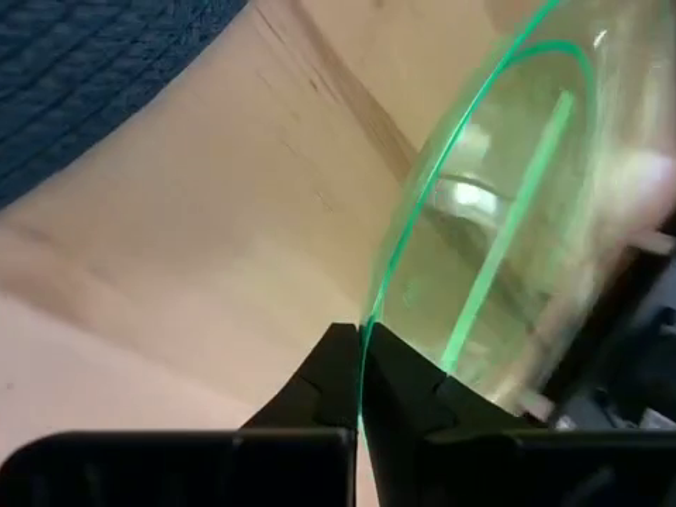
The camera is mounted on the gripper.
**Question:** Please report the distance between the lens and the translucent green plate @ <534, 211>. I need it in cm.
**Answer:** 19.3

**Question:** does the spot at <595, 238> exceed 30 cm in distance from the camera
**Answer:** nope

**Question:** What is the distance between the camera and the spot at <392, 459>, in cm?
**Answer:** 8.0

